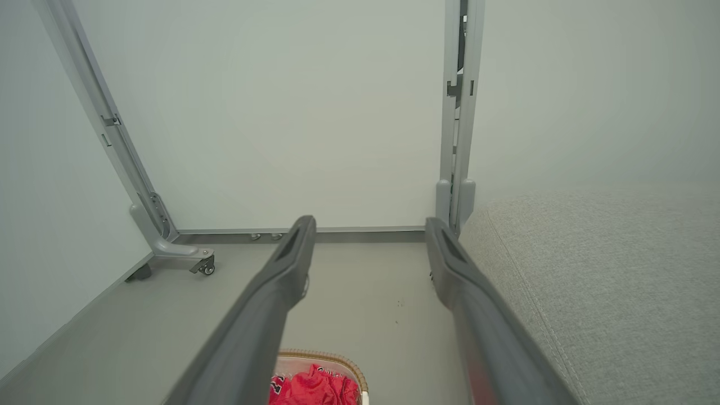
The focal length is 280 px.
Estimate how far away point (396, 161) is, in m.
0.79
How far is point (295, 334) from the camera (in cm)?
66.8
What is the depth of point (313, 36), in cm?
66.3
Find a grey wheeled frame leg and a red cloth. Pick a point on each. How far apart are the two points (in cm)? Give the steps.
Grey wheeled frame leg: pixel (166, 249), depth ~ 87.9 cm
Red cloth: pixel (318, 387), depth ~ 41.7 cm
Offset in the image plane ~ 57.6 cm
Depth offset = 87.9 - 41.7 = 46.2 cm
Total distance = sqrt(offset in the image plane**2 + depth offset**2) = sqrt(57.6**2 + 46.2**2) = 73.8 cm
